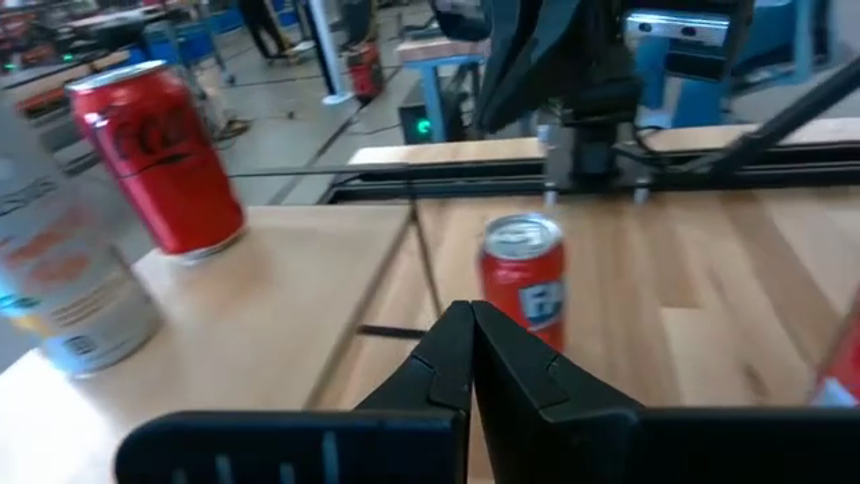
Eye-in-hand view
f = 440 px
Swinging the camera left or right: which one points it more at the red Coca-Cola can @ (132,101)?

left

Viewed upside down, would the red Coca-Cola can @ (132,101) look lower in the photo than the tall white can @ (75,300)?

yes

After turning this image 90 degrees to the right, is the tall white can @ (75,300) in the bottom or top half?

top

